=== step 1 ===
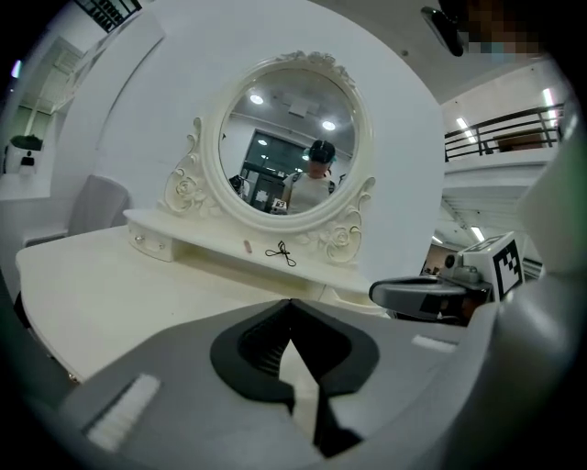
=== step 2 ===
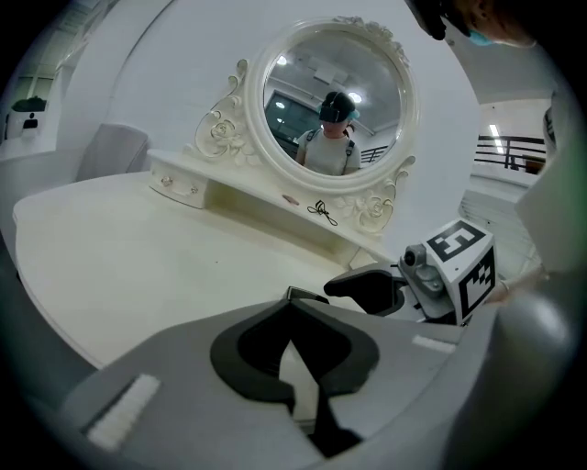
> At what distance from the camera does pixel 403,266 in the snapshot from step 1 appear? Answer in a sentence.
I'd estimate 0.541 meters.
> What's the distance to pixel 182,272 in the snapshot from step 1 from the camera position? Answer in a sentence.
Its depth is about 0.276 meters.
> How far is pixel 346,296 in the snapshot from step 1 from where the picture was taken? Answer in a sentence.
The depth is 0.317 meters.
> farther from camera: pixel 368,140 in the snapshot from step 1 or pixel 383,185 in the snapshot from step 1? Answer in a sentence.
Pixel 383,185 in the snapshot from step 1 is further away.
